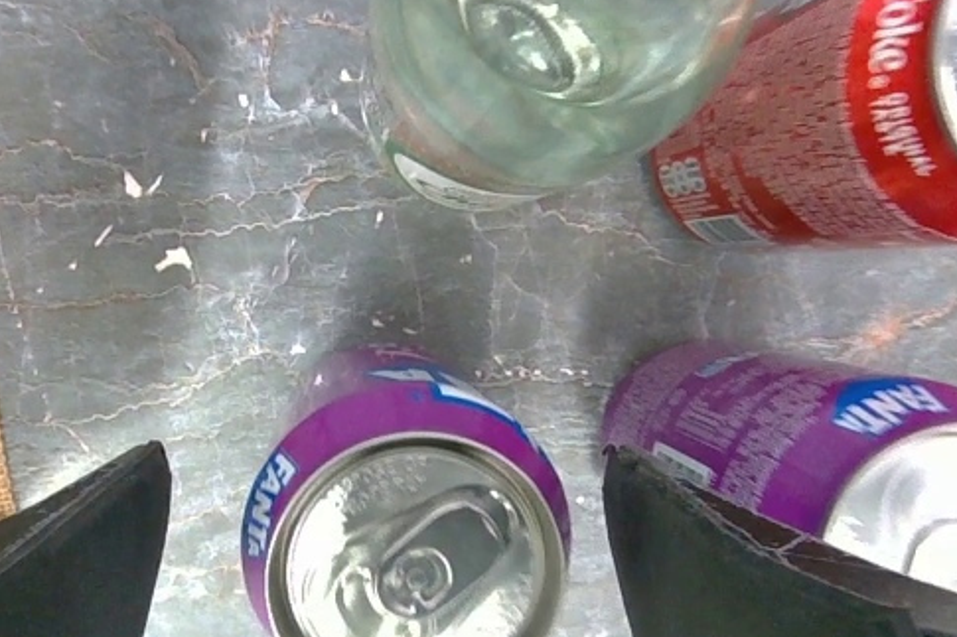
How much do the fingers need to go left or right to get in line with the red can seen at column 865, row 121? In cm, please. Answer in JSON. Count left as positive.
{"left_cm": -8.9}
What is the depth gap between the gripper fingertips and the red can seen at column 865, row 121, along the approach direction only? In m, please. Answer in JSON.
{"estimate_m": 0.046}
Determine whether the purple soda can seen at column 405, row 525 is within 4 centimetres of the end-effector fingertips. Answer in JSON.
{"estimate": true}
